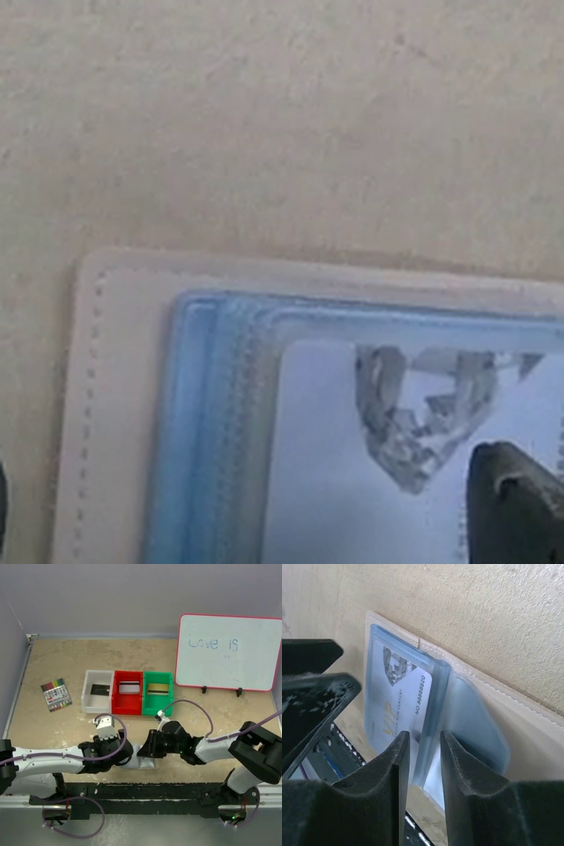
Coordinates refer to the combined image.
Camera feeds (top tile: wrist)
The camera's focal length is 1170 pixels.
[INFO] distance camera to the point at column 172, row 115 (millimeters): 170
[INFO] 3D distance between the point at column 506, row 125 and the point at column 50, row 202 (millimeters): 73
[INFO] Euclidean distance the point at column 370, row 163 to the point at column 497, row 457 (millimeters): 59
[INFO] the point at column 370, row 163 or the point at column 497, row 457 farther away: point at column 370, row 163
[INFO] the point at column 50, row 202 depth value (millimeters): 166
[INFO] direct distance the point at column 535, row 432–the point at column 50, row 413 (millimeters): 74
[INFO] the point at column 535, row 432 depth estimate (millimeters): 182
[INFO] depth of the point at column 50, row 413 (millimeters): 169
